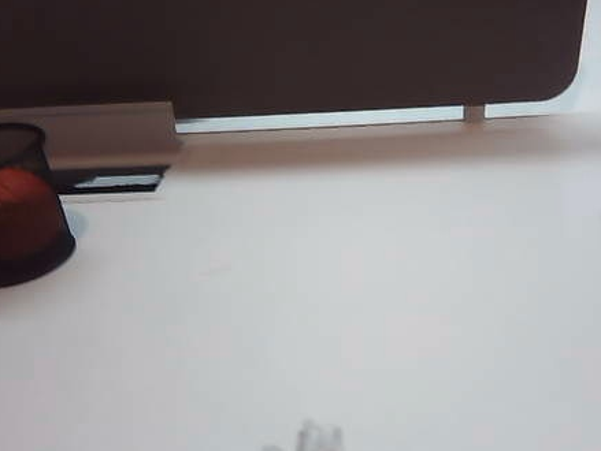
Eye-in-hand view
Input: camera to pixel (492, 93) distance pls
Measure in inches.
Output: 25.5 in
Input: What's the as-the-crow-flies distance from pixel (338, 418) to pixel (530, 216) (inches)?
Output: 10.2 in
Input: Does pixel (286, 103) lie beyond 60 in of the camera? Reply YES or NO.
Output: NO
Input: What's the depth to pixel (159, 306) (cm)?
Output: 44.7 cm
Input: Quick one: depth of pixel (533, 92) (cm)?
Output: 64.4 cm
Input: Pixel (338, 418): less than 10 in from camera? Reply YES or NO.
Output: NO
